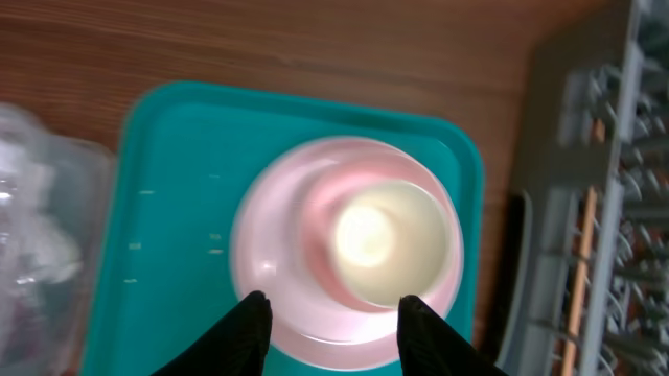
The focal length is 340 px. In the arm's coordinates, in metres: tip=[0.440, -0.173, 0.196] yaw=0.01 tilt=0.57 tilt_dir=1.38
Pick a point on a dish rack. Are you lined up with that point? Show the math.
Dish rack: pixel (589, 312)
Spot straight below the gripper: (307, 257)
Offset right in the picture ≈ 0.174 m
Offset up in the picture ≈ -0.031 m
Picture right, in the arm's axes = (cos(yaw), sin(yaw)) = (cos(0.01), sin(0.01)) = (1.000, 0.010)
Picture up, in the arm's axes = (-sin(yaw), cos(yaw)) = (-0.010, 1.000)
Move = offset right * picture right + offset up * picture up = 0.174 * (1.000, 0.010) + (-0.031) * (-0.010, 1.000) = (0.174, -0.029) m
Target = tip + move = (0.440, -0.173) + (0.174, -0.029) = (0.614, -0.202) m
Length of the move = sqrt(0.174^2 + (-0.029)^2) = 0.176 m
Lined up (within 0.02 m)? 0.176 >= 0.02, so no
